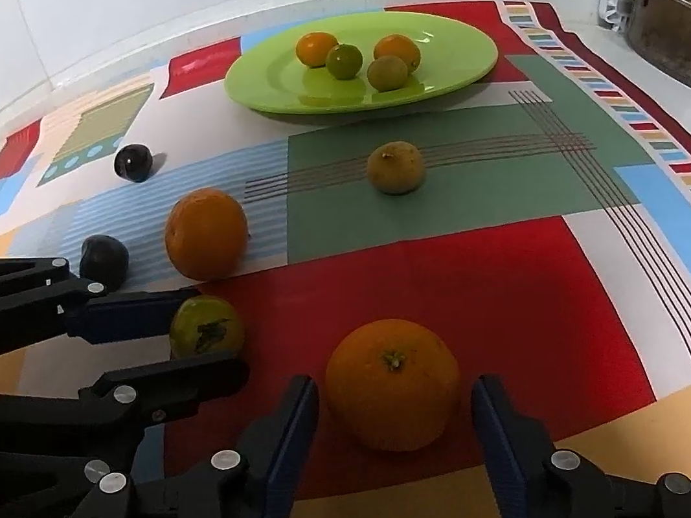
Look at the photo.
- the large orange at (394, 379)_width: 1.6in
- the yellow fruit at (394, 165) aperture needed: 1.1in
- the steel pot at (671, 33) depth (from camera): 10.7in
